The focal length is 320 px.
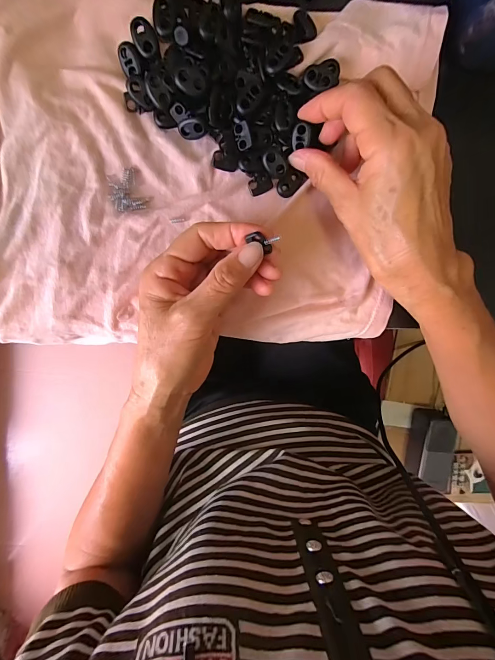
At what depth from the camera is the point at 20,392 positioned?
3.349ft

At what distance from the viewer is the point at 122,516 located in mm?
261

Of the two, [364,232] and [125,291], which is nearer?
[364,232]

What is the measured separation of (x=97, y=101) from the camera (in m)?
0.221

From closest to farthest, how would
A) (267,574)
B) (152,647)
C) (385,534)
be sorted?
(152,647)
(267,574)
(385,534)

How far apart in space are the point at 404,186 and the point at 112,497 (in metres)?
0.294

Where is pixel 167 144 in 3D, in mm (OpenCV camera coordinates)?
(-58, -134, 232)

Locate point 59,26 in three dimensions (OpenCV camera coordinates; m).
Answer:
(-0.123, -0.198, 0.209)

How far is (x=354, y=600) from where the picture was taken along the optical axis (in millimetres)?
174

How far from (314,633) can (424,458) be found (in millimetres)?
461

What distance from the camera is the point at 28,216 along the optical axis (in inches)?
8.95

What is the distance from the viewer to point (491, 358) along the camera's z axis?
0.220 meters

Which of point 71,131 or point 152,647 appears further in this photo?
point 71,131

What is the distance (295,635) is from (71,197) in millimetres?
296

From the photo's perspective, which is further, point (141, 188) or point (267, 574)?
point (141, 188)

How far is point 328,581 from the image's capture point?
0.603ft

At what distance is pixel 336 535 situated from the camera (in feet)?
0.720

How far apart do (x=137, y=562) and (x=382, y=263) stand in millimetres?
308

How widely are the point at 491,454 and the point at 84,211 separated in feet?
1.230

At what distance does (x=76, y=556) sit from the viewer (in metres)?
0.269

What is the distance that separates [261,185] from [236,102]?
2.14 inches

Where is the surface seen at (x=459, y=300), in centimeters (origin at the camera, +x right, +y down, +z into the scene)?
(13.2, -1.8, 19.9)

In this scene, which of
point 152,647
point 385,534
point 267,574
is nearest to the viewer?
point 152,647
